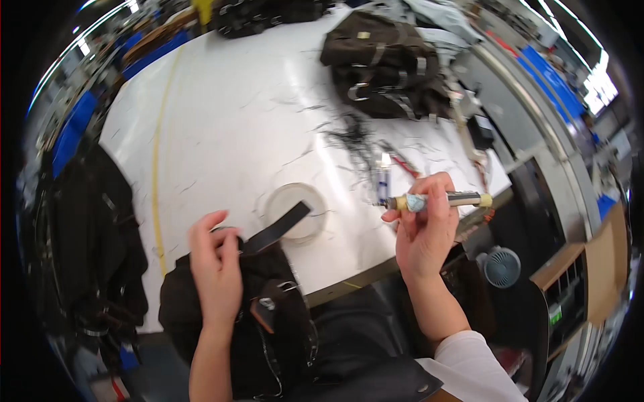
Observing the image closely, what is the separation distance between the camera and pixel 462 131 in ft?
1.290

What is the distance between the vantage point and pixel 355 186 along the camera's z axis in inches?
13.88

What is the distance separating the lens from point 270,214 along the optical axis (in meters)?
0.289

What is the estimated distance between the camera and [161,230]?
0.301 metres

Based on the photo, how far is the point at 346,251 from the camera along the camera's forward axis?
317 millimetres

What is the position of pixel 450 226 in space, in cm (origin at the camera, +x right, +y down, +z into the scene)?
(11.6, 2.5, 17.7)

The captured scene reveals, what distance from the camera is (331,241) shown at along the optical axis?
1.048 feet

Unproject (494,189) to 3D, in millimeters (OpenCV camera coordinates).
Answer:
(359, -26, 353)

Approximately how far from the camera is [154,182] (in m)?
0.327

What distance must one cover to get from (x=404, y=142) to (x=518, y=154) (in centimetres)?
45.6

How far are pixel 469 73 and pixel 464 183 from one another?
57.8 cm

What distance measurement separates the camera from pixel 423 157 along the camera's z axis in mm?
379

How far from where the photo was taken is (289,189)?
299 millimetres

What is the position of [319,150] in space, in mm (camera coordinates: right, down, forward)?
(-23, -92, 367)

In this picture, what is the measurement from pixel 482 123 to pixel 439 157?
0.469 ft

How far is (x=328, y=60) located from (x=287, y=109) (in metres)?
0.134
